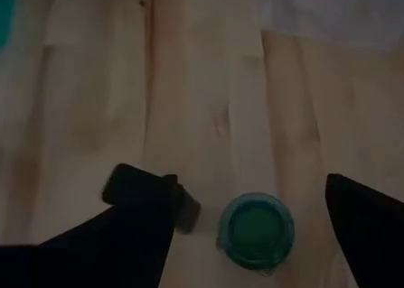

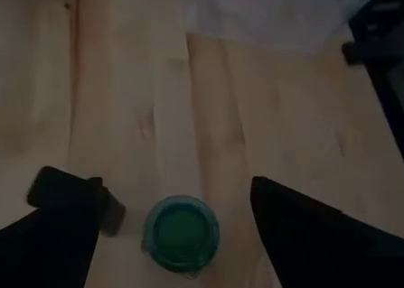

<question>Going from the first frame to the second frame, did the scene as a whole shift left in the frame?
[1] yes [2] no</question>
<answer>[1]</answer>
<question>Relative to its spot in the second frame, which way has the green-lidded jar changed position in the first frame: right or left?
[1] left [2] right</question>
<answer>[2]</answer>
